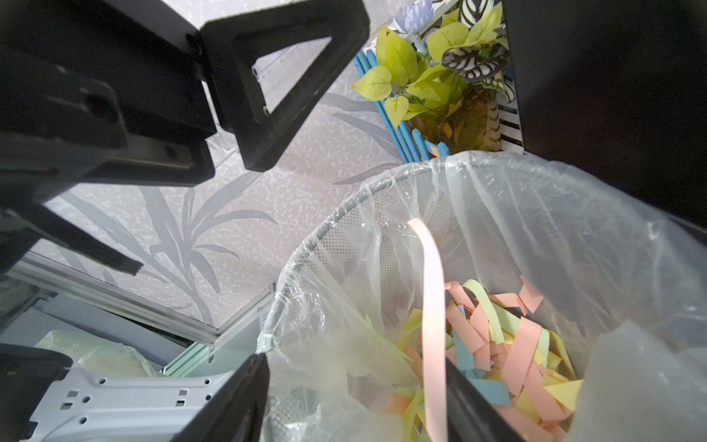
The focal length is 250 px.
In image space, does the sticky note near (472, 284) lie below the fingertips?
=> nope
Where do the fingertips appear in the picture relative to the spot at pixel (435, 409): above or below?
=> above
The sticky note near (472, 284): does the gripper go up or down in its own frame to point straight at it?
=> down
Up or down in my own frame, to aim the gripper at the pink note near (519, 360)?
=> down
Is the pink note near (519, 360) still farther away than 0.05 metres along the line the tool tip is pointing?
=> yep
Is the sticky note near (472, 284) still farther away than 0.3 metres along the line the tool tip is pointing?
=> nope
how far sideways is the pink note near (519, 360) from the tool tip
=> right: 0.182 metres
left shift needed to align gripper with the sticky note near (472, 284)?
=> nope
